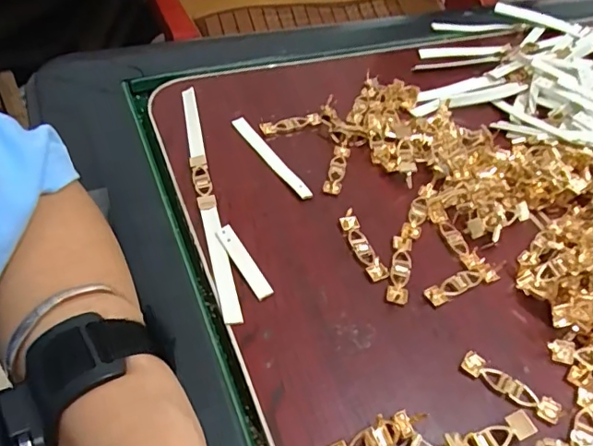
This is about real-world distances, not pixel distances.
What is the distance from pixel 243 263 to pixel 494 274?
0.154m

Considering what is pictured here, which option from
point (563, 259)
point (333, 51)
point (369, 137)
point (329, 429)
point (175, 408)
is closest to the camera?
point (175, 408)

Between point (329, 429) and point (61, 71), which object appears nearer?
point (329, 429)

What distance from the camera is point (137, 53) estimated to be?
457mm

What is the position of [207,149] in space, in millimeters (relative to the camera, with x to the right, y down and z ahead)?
(-64, -53, 370)

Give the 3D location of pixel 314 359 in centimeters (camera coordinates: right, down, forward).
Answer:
(1.0, 7.3, 27.7)

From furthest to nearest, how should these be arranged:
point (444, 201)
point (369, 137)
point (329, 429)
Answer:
point (369, 137) > point (444, 201) > point (329, 429)

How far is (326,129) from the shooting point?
40.2cm

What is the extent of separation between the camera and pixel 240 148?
1.247ft

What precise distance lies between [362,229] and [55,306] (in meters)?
0.191

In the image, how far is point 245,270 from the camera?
0.307 meters

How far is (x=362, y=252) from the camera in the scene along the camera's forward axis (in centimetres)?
32.5

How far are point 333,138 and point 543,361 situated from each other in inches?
8.06

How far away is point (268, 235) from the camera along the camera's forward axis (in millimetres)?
326

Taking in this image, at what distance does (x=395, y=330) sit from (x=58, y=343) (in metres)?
0.174

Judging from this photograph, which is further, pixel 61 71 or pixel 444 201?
pixel 61 71

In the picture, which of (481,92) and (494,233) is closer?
(494,233)

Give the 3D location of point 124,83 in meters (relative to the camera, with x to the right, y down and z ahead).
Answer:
(-0.141, -0.114, 0.418)

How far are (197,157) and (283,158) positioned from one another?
0.062 meters

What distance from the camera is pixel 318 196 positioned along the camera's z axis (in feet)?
1.170

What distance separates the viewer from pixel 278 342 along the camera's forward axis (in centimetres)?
28.0

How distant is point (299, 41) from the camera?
48.9cm
